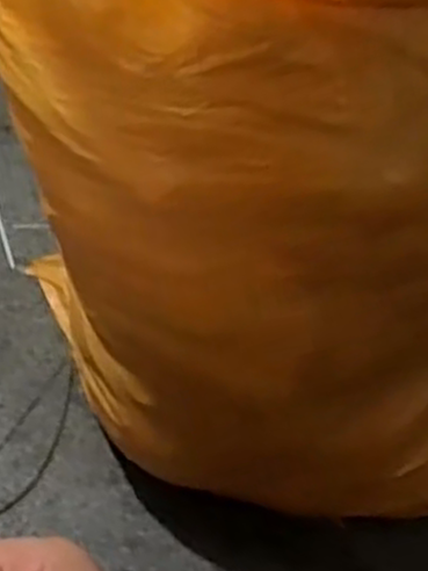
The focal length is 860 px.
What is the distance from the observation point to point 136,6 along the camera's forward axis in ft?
3.07

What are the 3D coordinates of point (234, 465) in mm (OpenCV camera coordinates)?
(32, 303, 1469)

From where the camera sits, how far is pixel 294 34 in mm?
942

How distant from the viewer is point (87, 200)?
1.17 metres

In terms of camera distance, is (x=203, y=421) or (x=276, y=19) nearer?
(x=276, y=19)

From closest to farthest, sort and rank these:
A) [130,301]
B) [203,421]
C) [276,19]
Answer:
[276,19] → [130,301] → [203,421]

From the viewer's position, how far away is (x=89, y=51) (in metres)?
0.99

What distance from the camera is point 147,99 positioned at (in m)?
1.00

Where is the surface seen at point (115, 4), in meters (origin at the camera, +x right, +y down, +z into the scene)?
(-0.109, -0.310, 0.936)

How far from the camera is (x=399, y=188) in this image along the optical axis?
1.13 m

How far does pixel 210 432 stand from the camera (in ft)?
4.65

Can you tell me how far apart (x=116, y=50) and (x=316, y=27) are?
0.728 ft

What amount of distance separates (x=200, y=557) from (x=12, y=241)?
0.87 m

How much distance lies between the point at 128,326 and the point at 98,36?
47.9 cm

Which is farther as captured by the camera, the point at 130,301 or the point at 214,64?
the point at 130,301

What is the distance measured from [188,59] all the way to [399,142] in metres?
0.30

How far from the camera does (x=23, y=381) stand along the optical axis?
5.565 feet

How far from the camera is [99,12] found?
0.95 metres

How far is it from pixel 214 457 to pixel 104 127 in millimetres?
640

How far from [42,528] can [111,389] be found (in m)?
0.30

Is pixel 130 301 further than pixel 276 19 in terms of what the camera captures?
Yes

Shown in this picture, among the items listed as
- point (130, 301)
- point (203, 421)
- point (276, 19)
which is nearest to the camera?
point (276, 19)

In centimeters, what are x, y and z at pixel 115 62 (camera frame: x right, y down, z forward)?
(-11.5, -25.8, 98.4)
